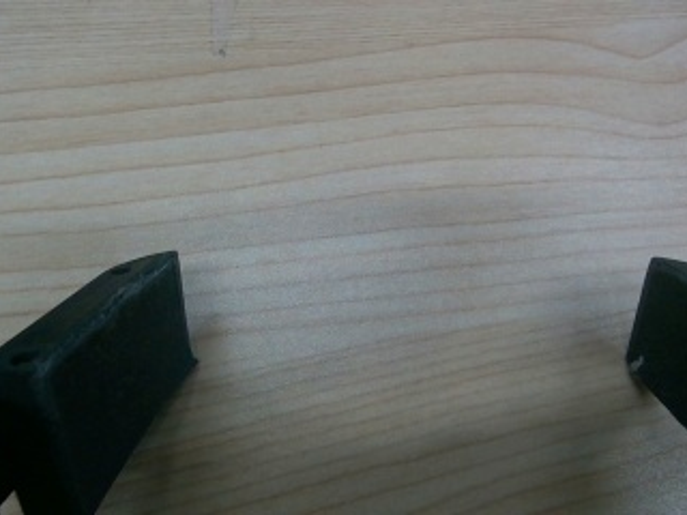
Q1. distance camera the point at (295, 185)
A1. 0.115m

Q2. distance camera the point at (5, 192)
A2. 0.117m

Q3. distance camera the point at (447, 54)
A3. 0.132m

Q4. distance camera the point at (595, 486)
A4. 0.084m

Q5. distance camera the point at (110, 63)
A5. 0.135m

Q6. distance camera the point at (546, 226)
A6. 0.108m

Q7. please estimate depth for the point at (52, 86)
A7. 0.131m

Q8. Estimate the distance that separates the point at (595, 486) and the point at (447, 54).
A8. 0.113m

